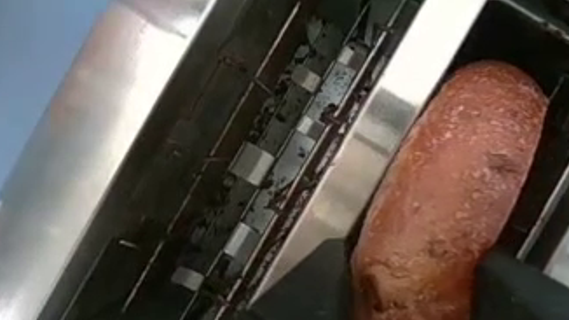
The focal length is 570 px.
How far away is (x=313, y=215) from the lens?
0.115 meters

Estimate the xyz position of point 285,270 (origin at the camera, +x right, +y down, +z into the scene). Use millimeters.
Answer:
(1, 23, 117)

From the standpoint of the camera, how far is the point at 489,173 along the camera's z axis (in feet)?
0.309

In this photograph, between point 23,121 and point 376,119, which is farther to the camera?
point 23,121

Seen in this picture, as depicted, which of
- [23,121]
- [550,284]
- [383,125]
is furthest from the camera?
[23,121]

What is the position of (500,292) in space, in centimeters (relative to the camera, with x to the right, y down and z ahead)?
(3.2, 2.0, 7.9)

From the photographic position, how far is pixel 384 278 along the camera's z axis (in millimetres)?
94

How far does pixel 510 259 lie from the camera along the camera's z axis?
88 mm

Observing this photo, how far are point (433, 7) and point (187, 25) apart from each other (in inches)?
2.06

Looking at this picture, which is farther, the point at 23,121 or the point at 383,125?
the point at 23,121

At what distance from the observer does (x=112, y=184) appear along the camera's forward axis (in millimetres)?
124

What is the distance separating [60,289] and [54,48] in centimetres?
22.0

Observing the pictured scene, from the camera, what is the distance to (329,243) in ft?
0.327

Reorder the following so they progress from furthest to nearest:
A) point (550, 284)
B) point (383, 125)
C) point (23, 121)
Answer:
1. point (23, 121)
2. point (383, 125)
3. point (550, 284)

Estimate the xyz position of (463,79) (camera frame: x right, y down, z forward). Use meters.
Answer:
(0.035, -0.016, 0.104)

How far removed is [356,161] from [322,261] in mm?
30

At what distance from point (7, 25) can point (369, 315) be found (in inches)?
11.42

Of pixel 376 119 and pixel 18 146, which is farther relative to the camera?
pixel 18 146

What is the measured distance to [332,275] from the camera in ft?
0.279

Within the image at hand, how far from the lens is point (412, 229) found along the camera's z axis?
9.4 cm

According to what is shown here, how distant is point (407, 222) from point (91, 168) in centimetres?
7.1

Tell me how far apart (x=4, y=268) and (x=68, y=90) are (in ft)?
0.137

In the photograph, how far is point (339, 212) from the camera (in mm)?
114
